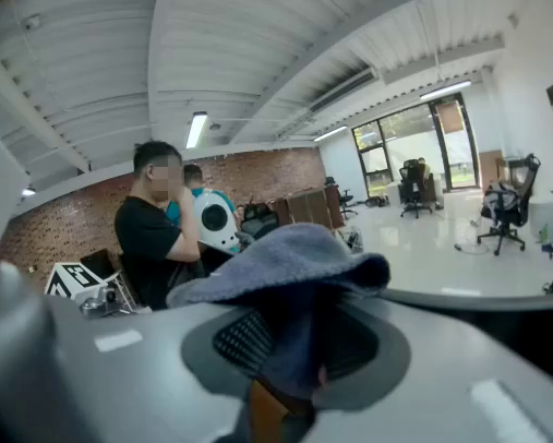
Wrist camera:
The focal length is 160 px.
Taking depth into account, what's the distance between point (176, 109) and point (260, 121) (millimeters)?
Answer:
1796 millimeters
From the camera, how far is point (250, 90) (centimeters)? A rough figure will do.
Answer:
209 centimeters
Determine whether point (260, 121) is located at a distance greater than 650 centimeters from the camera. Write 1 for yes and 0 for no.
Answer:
0
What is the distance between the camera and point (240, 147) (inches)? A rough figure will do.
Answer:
154 inches
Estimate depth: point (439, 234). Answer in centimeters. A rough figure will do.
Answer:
171 centimeters
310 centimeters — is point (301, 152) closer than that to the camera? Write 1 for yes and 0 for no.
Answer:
0
